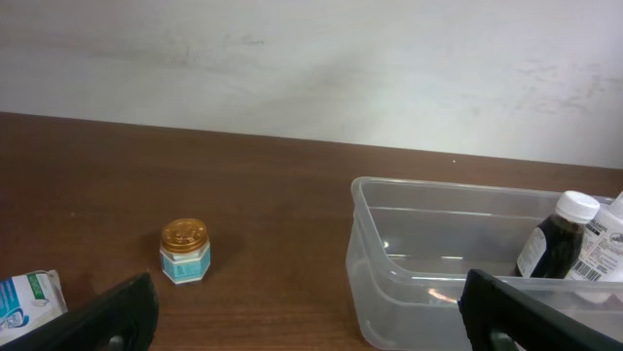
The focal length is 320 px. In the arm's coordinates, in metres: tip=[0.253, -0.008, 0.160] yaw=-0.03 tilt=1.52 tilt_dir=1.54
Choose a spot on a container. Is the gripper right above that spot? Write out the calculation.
Container: at (435, 229)
Spot straight below the gripper: below the picture
Offset right in the picture ≈ 0.155 m
Offset up in the picture ≈ 0.212 m
Picture right, in the arm's axes = (cos(yaw), sin(yaw)) = (cos(-0.03), sin(-0.03)) = (1.000, -0.030)
Picture up, in the arm's axes = (-sin(yaw), cos(yaw)) = (0.030, 1.000)
Move = offset right × picture right + offset up × picture up = 0.155 × (1.000, -0.030) + 0.212 × (0.030, 1.000) = (0.161, 0.207) m
New position = tip + move = (0.253, -0.008) + (0.161, 0.207) = (0.414, 0.199) m
Length of the move = √(0.161² + 0.207²) = 0.262 m
Lined up (within 0.02 m)? 0.262 ≥ 0.02, so no
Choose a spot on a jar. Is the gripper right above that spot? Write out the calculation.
Jar: at (185, 247)
Spot straight below the gripper: below the picture
Offset right in the picture ≈ -0.094 m
Offset up in the picture ≈ 0.143 m
Picture right, in the arm's axes = (cos(yaw), sin(yaw)) = (cos(-0.03), sin(-0.03)) = (1.000, -0.030)
Picture up, in the arm's axes = (-sin(yaw), cos(yaw)) = (0.030, 1.000)
Move = offset right × picture right + offset up × picture up = -0.094 × (1.000, -0.030) + 0.143 × (0.030, 1.000) = (-0.090, 0.146) m
New position = tip + move = (0.253, -0.008) + (-0.090, 0.146) = (0.163, 0.138) m
Length of the move = √((-0.090)² + 0.146²) = 0.172 m
Lined up (within 0.02 m)? 0.172 ≥ 0.02, so no
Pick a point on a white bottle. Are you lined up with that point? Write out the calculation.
White bottle: at (598, 266)
Spot straight below the gripper: below the picture
Offset right in the picture ≈ 0.318 m
Offset up in the picture ≈ 0.175 m
Picture right, in the arm's axes = (cos(yaw), sin(yaw)) = (cos(-0.03), sin(-0.03)) = (1.000, -0.030)
Picture up, in the arm's axes = (-sin(yaw), cos(yaw)) = (0.030, 1.000)
Move = offset right × picture right + offset up × picture up = 0.318 × (1.000, -0.030) + 0.175 × (0.030, 1.000) = (0.323, 0.165) m
New position = tip + move = (0.253, -0.008) + (0.323, 0.165) = (0.576, 0.157) m
Length of the move = √(0.323² + 0.165²) = 0.363 m
Lined up (within 0.02 m)? 0.363 ≥ 0.02, so no
